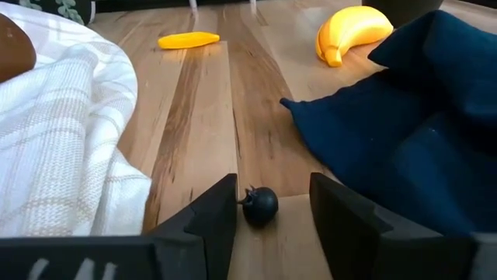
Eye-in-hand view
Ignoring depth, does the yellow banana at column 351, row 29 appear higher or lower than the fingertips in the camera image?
higher
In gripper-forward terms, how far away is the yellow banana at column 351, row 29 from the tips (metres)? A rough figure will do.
0.15 m
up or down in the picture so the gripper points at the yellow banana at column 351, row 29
up
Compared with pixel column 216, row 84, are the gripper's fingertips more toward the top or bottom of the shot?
bottom
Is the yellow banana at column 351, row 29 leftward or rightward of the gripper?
right
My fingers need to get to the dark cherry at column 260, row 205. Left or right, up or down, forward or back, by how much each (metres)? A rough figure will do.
left by 0.01 m; down by 0.00 m; back by 0.01 m
